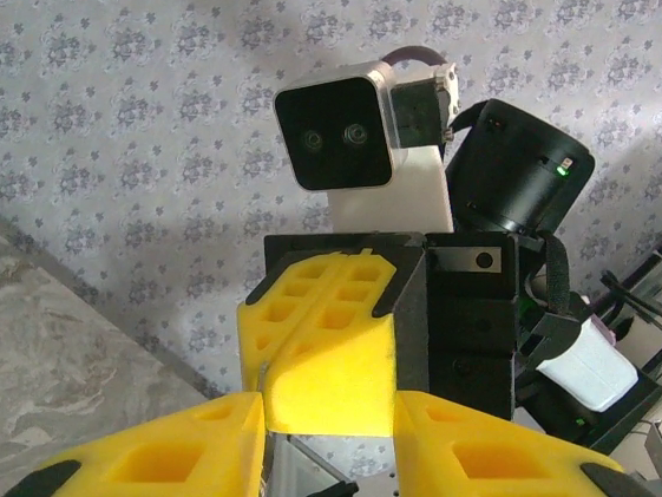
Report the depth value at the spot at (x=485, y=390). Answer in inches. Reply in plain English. From where the picture was taken, the spot at (x=485, y=390) is about 6.5 in away.
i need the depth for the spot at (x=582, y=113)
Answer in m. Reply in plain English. Looking through the camera, the spot at (x=582, y=113) is about 0.674 m away.
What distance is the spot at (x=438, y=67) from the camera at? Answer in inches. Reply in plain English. From the viewpoint of this photo, the spot at (x=438, y=67) is 6.6 in away.
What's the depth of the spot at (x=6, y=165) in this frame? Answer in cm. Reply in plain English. The spot at (x=6, y=165) lies at roughly 63.7 cm from the camera.
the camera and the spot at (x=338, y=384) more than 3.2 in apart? Yes.
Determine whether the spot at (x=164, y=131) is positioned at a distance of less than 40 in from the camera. Yes.
